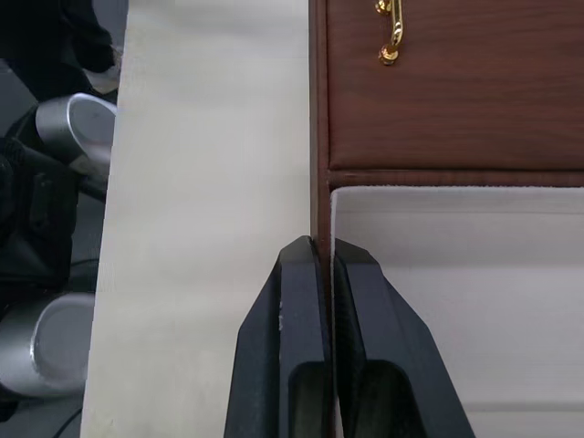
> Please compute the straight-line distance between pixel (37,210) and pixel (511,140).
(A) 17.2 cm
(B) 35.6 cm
(B) 35.6 cm
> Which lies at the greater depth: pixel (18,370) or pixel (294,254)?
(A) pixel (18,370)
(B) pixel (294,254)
(A) pixel (18,370)
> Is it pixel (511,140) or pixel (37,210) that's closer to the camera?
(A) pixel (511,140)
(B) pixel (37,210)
(A) pixel (511,140)
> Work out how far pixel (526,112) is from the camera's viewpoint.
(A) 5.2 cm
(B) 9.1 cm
(B) 9.1 cm
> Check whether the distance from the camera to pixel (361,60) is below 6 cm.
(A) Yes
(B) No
(B) No
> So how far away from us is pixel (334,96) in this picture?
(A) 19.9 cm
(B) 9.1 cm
(B) 9.1 cm
